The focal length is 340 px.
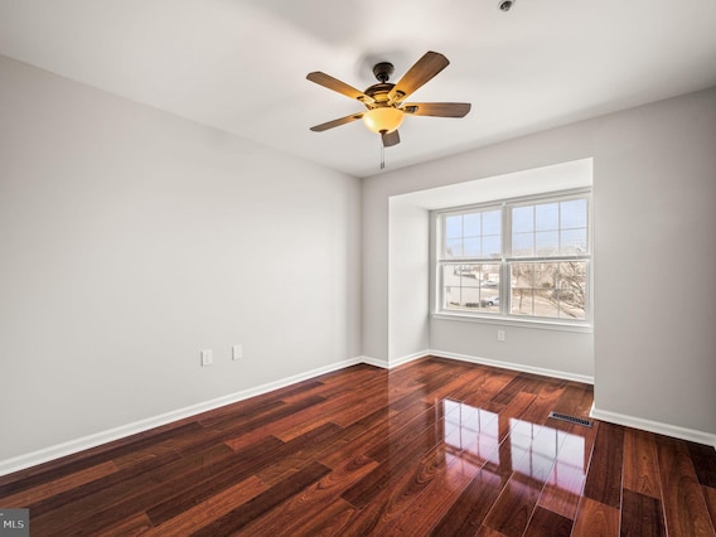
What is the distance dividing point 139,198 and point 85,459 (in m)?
1.83

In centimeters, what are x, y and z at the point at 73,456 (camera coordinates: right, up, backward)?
(-187, -124, -219)

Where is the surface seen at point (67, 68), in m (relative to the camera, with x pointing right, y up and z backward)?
(-1.89, 1.30, -2.16)

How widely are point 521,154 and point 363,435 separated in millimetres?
2904

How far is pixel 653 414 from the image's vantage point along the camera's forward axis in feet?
8.92

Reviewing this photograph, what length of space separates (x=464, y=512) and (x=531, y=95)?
9.09 ft

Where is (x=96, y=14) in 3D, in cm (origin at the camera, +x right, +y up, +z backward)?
(-137, 133, -175)

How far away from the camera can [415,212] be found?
493 centimetres

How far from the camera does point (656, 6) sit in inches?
70.3

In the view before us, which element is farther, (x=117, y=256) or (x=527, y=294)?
(x=527, y=294)

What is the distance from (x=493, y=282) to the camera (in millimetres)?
4686

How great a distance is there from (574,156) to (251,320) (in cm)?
331

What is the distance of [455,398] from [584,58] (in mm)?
2832

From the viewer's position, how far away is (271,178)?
11.6ft

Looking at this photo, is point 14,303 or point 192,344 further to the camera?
point 192,344

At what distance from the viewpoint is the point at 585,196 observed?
3983mm

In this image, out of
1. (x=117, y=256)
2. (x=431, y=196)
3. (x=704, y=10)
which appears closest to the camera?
(x=704, y=10)

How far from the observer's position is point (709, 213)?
2530 millimetres

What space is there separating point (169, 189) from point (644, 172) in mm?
3774

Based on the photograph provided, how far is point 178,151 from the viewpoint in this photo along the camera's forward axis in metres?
2.81

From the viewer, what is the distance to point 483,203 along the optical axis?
4.69 metres

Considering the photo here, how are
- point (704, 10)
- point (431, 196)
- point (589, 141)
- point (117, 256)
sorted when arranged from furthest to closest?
point (431, 196)
point (589, 141)
point (117, 256)
point (704, 10)

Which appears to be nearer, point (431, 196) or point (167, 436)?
point (167, 436)
